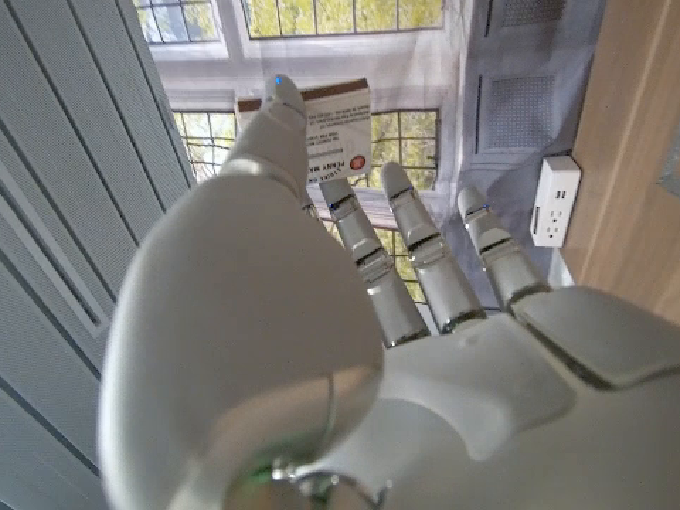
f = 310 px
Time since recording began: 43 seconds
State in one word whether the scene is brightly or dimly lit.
Brightly

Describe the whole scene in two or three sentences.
A silvery robotic hand with jointed fingers reaches across the view, holding a small box with printed text near its thumb. Behind it is a surface or backdrop with a pattern of paned windows and yellow-green foliage. A grey ribbed panel is on the left, and a white outlet unit sits beside a wood-toned surface on the right.

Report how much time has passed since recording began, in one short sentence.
43 seconds have passed since recording began.

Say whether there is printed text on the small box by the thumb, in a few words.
Yes, there is.

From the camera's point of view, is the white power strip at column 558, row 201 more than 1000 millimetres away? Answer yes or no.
no

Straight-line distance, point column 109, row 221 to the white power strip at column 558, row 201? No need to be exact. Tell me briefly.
approx 1546 millimetres

